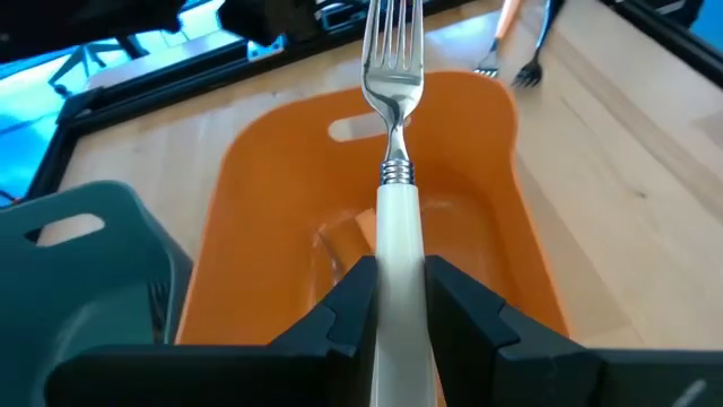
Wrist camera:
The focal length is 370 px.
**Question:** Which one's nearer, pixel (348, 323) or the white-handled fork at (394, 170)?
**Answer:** Pixel (348, 323)

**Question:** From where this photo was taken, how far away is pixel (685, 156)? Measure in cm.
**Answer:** 29.3 cm

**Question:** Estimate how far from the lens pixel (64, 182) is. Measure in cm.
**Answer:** 46.1 cm

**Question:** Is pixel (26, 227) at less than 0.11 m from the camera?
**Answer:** No

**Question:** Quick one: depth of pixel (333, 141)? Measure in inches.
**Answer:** 10.6 in

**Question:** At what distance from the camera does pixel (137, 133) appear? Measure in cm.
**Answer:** 48.7 cm

